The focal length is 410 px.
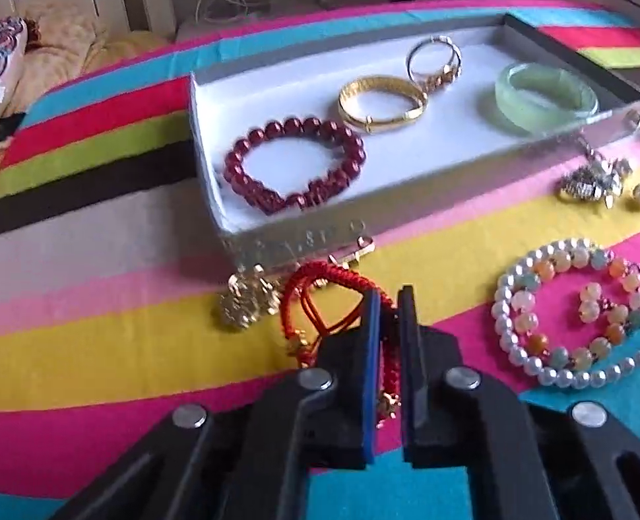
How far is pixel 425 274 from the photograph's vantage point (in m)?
0.178

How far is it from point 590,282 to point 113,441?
0.224 metres

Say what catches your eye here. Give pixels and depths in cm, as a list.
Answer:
- striped cloth (127, 359): 16.7 cm

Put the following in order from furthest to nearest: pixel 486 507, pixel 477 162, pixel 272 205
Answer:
pixel 272 205, pixel 477 162, pixel 486 507

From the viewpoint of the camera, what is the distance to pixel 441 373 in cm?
8.3

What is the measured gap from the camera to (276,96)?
0.914ft

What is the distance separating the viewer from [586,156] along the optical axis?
21.3 centimetres

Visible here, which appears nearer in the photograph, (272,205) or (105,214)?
(272,205)

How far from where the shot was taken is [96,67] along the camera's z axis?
72.2 centimetres

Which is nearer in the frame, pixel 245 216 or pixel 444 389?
pixel 444 389

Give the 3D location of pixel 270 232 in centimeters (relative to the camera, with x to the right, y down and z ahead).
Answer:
(-2.0, -1.1, 16.4)

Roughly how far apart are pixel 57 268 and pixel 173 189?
0.290ft

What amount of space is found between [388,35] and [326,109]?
95 mm

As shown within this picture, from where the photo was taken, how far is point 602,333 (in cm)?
14.5

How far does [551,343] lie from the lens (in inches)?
5.82

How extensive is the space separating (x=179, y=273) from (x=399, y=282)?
10.6 centimetres

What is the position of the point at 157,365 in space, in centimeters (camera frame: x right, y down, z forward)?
(-7.2, 4.7, 16.4)

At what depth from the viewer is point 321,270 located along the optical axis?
0.150 meters
